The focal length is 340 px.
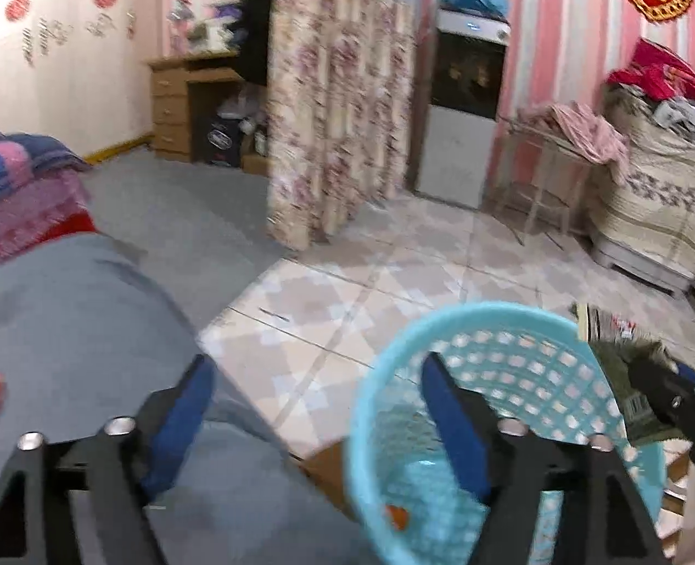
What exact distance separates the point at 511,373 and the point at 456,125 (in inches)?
59.49

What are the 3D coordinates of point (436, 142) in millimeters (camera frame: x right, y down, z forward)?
(460, -700, 1574)

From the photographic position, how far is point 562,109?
1.09 meters

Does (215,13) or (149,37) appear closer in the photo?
(215,13)

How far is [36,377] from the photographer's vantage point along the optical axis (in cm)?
15.8

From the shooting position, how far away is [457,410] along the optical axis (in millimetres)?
88

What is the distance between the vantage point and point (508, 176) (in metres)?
1.77

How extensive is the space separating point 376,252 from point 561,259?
3.114ft

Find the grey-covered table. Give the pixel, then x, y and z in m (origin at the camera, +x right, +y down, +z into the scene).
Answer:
[84,319], at (-0.207, 0.032, 0.209)

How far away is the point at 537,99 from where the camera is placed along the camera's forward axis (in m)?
1.49

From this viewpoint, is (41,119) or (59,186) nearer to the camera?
(59,186)

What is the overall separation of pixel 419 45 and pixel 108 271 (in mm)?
1952

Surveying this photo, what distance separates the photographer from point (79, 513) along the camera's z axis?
10.1 cm

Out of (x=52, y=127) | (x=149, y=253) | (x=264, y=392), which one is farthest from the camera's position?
(x=52, y=127)

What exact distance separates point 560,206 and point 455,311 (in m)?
1.63

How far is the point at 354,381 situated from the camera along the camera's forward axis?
2.648ft

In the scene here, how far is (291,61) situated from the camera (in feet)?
2.53

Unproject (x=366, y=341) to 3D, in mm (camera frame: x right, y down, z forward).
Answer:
(53, 160, 914)
